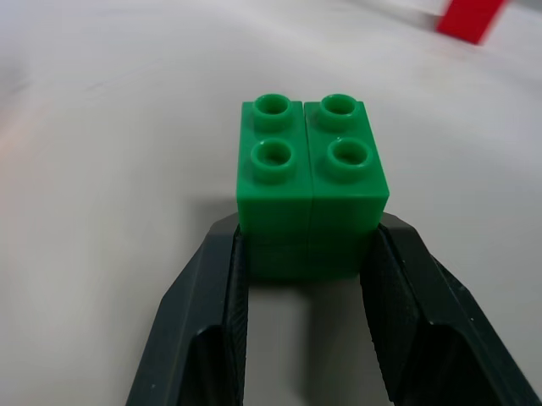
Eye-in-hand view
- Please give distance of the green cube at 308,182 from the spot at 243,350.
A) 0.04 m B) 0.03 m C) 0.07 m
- A
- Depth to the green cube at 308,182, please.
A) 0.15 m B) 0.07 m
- B
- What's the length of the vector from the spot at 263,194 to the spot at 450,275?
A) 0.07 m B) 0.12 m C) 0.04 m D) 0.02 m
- C
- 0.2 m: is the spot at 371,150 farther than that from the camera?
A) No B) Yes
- A
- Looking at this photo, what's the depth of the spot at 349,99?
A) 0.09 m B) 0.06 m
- A
